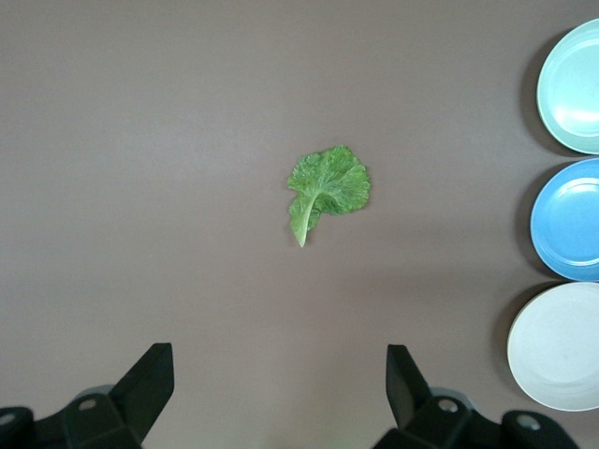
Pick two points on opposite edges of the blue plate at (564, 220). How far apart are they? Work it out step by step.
True span ≈ 17.4 cm
Edges: (564, 168), (564, 276)
Span in the image = 276 − 168 = 108 px
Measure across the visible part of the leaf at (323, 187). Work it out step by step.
True span ≈ 13.9 cm
Edges: (289, 210), (361, 163)
Span in the image = √((361 − 289)² + (210 − 163)²) = 86 px
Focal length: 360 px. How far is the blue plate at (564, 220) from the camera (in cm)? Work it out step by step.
Distance = focal length × true span / span in the image = 360 × 17.4 / 108 = 58.0 cm
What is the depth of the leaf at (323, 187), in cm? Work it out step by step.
Distance = focal length × true span / span in the image = 360 × 13.9 / 86 = 58.2 cm
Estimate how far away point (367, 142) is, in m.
0.593
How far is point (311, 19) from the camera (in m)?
0.571
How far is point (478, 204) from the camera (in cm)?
59.8
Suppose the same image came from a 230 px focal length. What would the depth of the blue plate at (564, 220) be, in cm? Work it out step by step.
Distance = focal length × true span / span in the image = 230 × 17.4 / 108 = 37.1 cm
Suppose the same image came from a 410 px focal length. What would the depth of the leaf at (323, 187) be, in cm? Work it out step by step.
Distance = focal length × true span / span in the image = 410 × 13.9 / 86 = 66.3 cm
